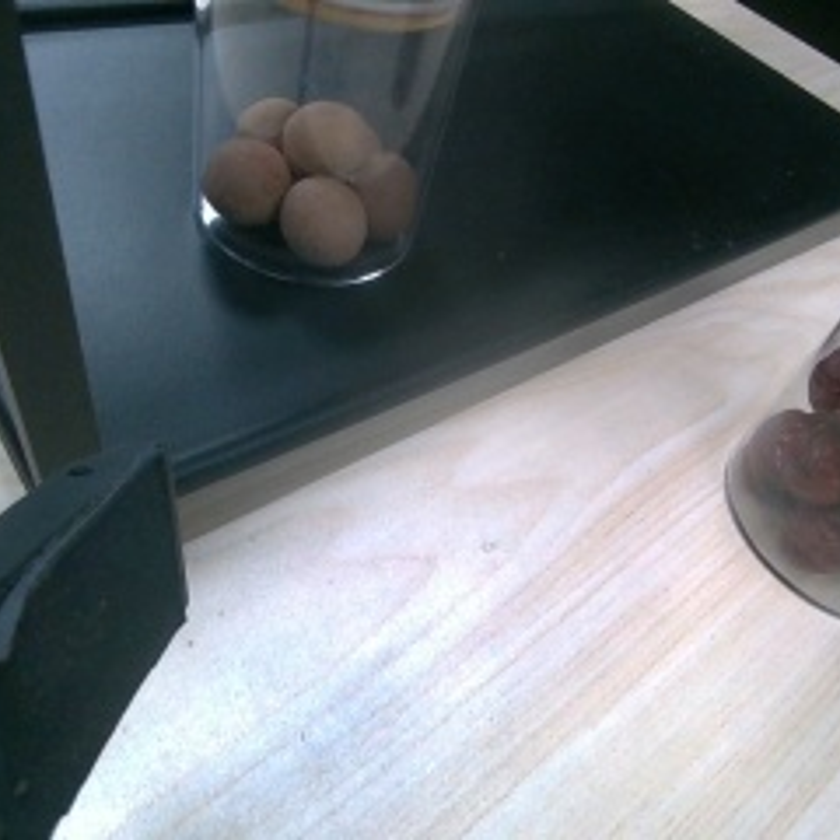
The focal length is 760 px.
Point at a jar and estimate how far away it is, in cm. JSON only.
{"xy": [327, 75], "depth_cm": 16.4}
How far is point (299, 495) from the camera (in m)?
0.178
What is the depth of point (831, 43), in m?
0.473
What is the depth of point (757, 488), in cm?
19.4
